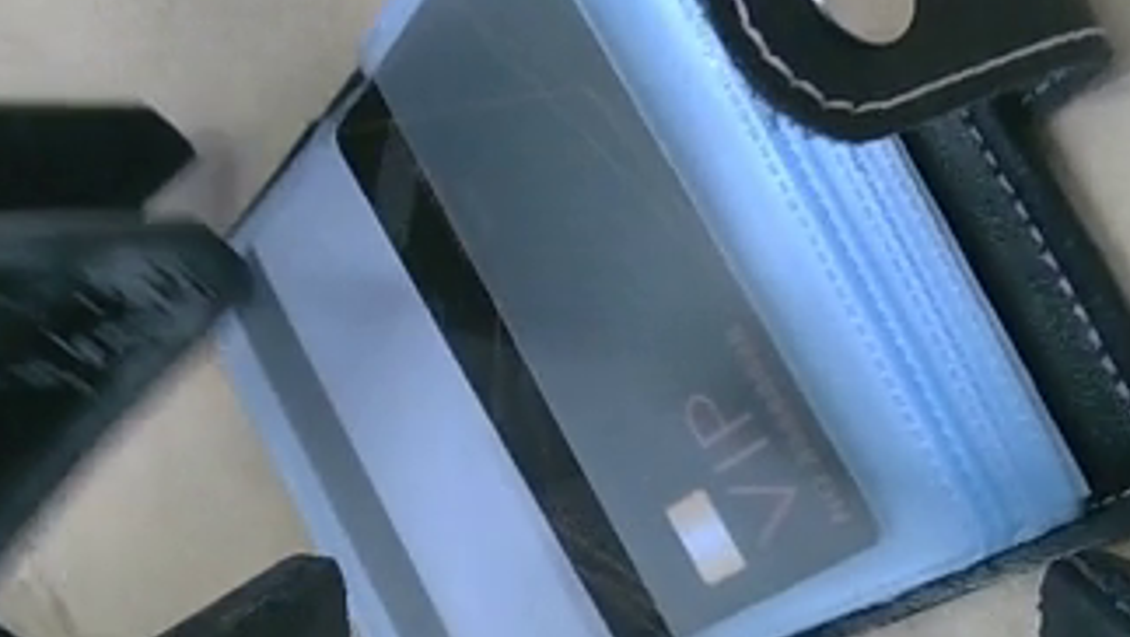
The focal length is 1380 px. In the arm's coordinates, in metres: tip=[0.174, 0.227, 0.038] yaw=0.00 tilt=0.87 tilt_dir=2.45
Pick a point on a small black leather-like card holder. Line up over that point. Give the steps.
Small black leather-like card holder: pixel (718, 355)
Going straight down, the gripper lands at: (793, 534)
Offset right in the image ≈ -0.011 m
Offset up in the image ≈ 0.020 m
Image right, in the arm's axes = (cos(yaw), sin(yaw)) = (cos(0.00), sin(0.00)) = (1.000, 0.000)
Image up, in the arm's axes = (-sin(yaw), cos(yaw)) = (0.000, 1.000)
Move = offset right × image right + offset up × image up = -0.011 × (1.000, 0.000) + 0.020 × (0.000, 1.000) = (-0.011, 0.020) m
Target = tip + move = (0.174, 0.227) + (-0.011, 0.020) = (0.163, 0.247) m
Distance to move = √((-0.011)² + 0.020²) = 0.023 m
Lined up before the move (within 0.02 m)? 0.023 ≥ 0.02, so no
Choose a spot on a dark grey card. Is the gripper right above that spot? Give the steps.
Dark grey card: pixel (617, 281)
Going straight down, the gripper lands at: (793, 534)
Offset right in the image ≈ -0.027 m
Offset up in the image ≈ 0.026 m
Image right, in the arm's axes = (cos(yaw), sin(yaw)) = (cos(0.00), sin(0.00)) = (1.000, 0.000)
Image up, in the arm's axes = (-sin(yaw), cos(yaw)) = (0.000, 1.000)
Move = offset right × image right + offset up × image up = -0.027 × (1.000, 0.000) + 0.026 × (0.000, 1.000) = (-0.027, 0.026) m
Target = tip + move = (0.174, 0.227) + (-0.027, 0.026) = (0.147, 0.253) m
Distance to move = √((-0.027)² + 0.026²) = 0.037 m
Lined up (within 0.02 m)? 0.037 ≥ 0.02, so no
